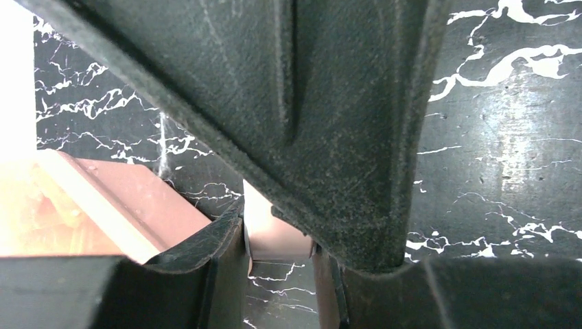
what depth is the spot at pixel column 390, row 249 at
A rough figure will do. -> 6 centimeters
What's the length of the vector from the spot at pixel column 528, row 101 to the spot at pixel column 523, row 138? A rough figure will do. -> 3 centimeters
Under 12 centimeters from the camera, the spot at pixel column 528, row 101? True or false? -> false
